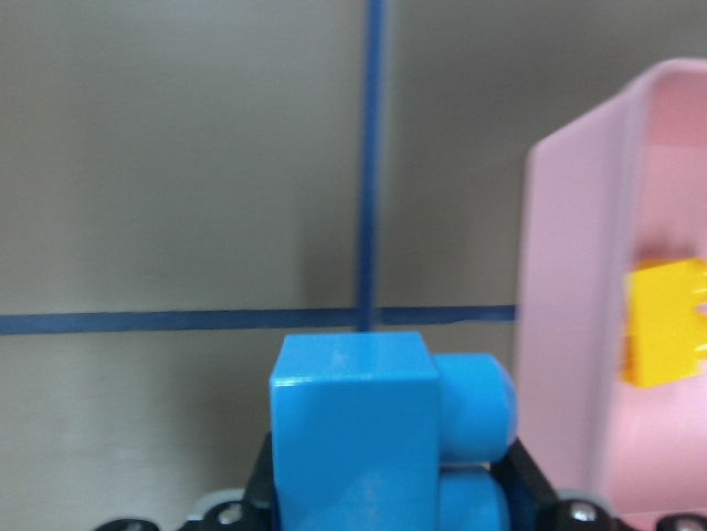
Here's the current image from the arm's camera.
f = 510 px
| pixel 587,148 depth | 229 millimeters |
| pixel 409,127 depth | 280 millimeters |
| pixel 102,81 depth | 260 millimeters |
